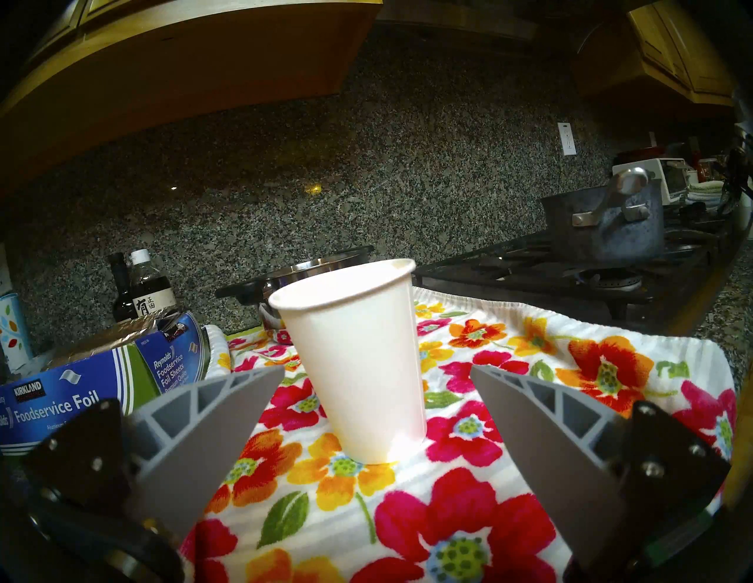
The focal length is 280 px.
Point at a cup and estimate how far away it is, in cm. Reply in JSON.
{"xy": [358, 365], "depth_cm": 13.7}
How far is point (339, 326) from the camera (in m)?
0.13
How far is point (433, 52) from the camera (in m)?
0.66
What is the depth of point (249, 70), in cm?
43.9
